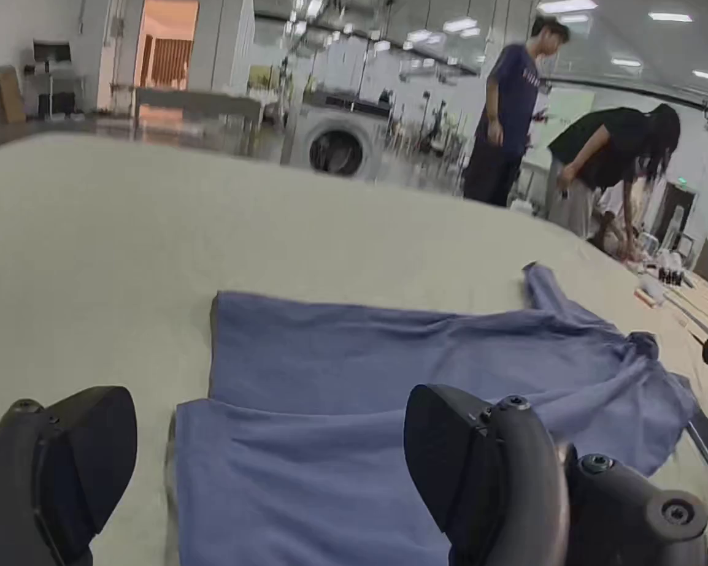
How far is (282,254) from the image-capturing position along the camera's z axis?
47.5 cm

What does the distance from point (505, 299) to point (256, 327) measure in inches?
16.24

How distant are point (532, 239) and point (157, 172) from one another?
1.02m

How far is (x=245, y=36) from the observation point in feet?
18.94

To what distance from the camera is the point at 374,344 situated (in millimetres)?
356

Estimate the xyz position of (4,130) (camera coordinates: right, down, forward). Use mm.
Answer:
(-4455, -1878, 2556)

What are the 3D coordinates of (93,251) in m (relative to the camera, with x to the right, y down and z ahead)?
(-0.309, -0.029, 0.334)

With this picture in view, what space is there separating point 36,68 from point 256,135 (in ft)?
15.56

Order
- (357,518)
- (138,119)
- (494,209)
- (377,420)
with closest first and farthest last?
(357,518) < (377,420) < (494,209) < (138,119)

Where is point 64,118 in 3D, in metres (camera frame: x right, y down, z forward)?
(-4.488, -2.540, 3.677)

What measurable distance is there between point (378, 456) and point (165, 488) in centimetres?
14.7

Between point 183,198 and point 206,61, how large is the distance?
6.60 meters

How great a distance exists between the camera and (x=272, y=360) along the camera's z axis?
0.959 ft

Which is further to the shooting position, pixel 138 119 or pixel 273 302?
pixel 138 119

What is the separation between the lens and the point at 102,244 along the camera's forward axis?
352 millimetres

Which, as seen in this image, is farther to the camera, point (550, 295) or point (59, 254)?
point (550, 295)

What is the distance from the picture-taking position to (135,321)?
0.897ft

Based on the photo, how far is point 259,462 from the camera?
21.0cm

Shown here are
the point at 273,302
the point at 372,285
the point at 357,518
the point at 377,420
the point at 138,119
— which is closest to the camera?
the point at 357,518

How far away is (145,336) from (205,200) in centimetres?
37.6

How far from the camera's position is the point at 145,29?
14.797 ft

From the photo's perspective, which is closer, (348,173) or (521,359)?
(521,359)

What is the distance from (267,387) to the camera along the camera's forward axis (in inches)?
10.50
